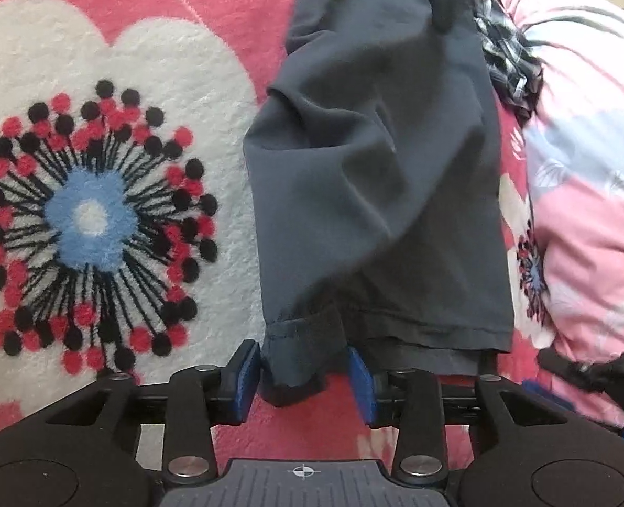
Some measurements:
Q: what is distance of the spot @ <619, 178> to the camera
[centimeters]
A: Approximately 35.9 cm
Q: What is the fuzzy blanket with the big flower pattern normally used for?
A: It is normally used to cover a bed or keep someone warm.
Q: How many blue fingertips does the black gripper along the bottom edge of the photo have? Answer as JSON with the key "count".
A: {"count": 2}
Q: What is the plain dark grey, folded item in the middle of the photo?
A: A piece of clothing or cloth
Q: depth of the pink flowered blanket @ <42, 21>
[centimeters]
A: Approximately 14.8 cm
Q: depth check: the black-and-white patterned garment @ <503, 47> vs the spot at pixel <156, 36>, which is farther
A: The black-and-white patterned garment @ <503, 47>
